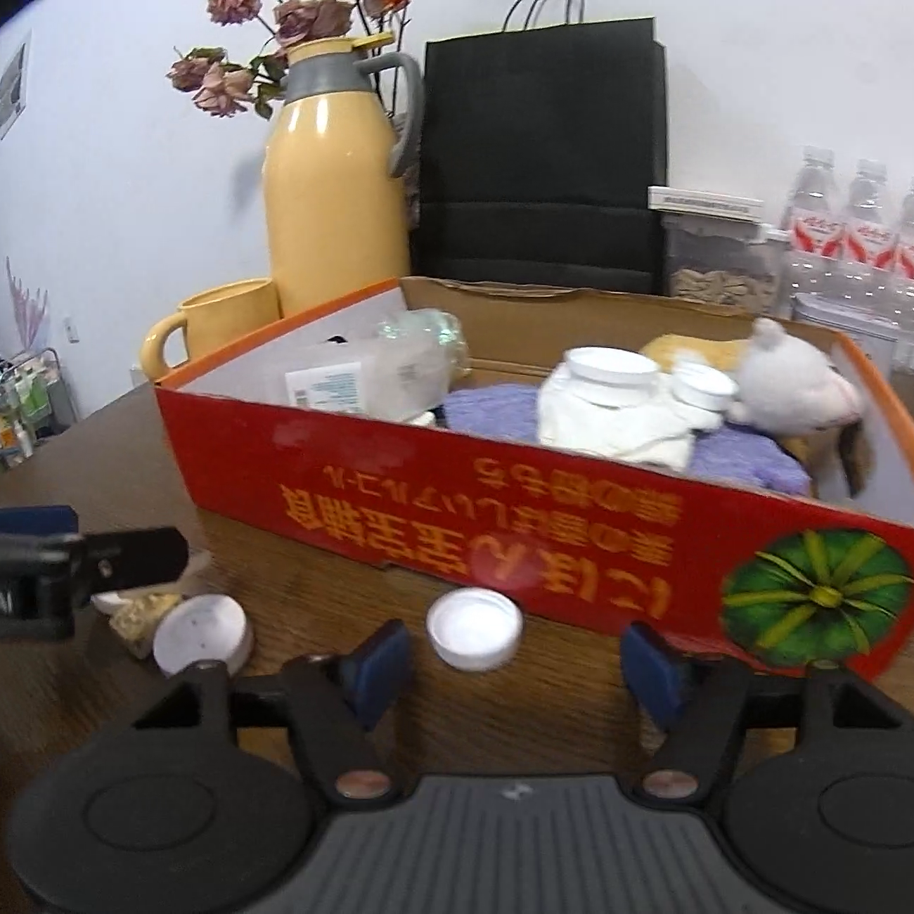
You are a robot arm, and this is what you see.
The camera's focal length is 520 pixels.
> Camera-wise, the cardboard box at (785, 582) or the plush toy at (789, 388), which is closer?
the cardboard box
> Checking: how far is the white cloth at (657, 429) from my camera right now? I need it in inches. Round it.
8 inches
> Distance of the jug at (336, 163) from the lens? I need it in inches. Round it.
14 inches
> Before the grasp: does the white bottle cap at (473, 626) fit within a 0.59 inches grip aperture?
no
